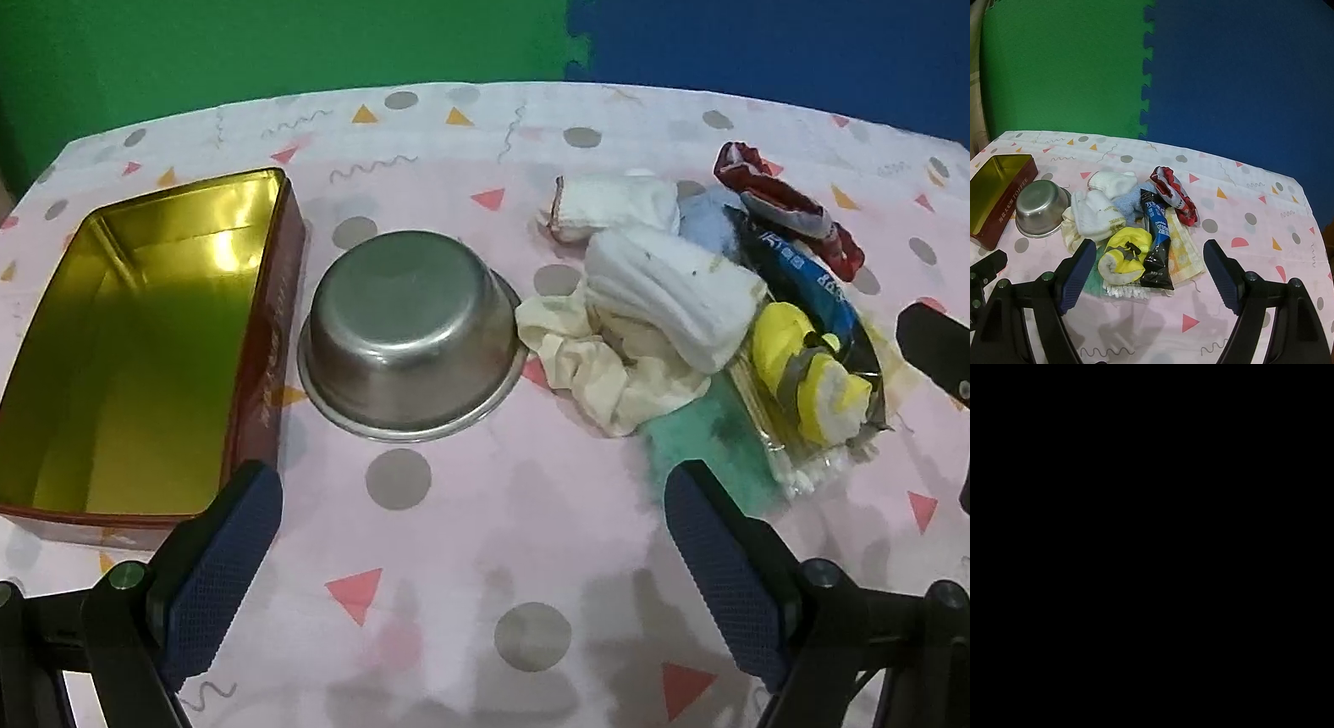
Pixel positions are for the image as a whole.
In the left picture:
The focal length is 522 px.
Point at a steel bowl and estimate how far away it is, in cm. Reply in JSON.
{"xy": [414, 335], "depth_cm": 24.0}
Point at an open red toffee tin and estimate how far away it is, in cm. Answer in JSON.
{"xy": [139, 340], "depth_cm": 29.4}
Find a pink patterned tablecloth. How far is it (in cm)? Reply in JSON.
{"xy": [461, 594], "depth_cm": 20.0}
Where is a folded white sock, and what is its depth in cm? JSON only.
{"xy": [672, 289], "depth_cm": 20.7}
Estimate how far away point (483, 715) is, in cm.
16.6
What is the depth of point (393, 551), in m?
0.214
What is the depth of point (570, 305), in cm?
26.9
